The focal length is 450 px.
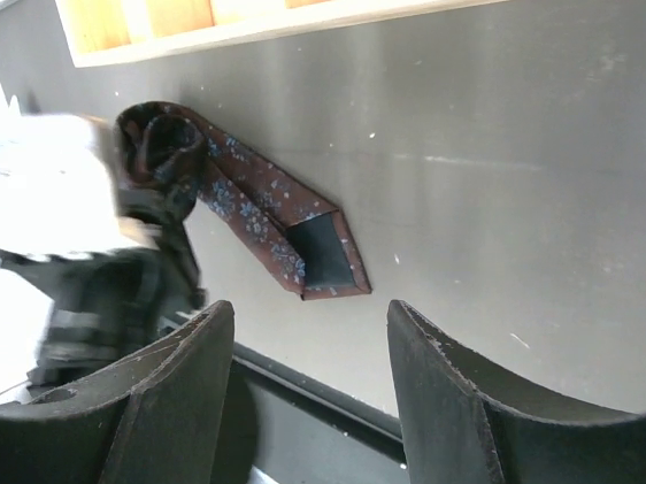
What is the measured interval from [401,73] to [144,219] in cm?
14.5

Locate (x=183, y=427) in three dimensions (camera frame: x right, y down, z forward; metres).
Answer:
(-0.029, 0.038, 0.092)

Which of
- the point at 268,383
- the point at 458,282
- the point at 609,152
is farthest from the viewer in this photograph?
the point at 268,383

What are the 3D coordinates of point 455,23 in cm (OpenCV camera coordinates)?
(5.8, -9.6, 19.7)

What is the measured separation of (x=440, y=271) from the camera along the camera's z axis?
0.246 m

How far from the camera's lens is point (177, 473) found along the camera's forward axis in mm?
88

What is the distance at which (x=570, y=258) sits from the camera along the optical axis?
199mm

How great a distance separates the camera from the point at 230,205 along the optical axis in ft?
1.081

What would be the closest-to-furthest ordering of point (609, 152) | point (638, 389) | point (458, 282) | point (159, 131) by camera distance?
point (609, 152) < point (638, 389) < point (458, 282) < point (159, 131)

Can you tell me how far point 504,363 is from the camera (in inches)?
9.45

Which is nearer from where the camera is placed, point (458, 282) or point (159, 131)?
point (458, 282)

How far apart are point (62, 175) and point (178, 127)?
0.172 metres

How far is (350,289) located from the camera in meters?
0.293

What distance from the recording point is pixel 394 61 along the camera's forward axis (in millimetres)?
222

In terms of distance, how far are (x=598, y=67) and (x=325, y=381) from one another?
0.887 feet

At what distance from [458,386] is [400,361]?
47 millimetres

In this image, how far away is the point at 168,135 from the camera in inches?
12.69

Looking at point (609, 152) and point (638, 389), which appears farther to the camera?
point (638, 389)

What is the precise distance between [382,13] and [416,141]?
6.7cm

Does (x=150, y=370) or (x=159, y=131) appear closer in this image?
(x=150, y=370)

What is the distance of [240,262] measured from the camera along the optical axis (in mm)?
369

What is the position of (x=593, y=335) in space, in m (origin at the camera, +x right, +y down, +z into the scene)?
(0.124, 0.043, 0.204)
